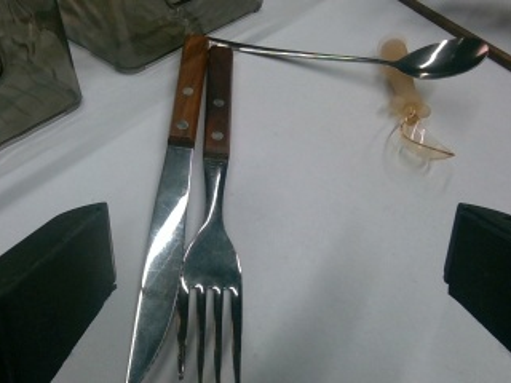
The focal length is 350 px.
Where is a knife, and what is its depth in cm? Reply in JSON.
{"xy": [154, 311], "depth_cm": 12.5}
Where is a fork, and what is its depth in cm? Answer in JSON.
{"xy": [211, 276], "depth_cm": 13.6}
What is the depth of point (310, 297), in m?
0.14
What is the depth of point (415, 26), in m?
0.32
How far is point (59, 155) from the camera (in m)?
0.17
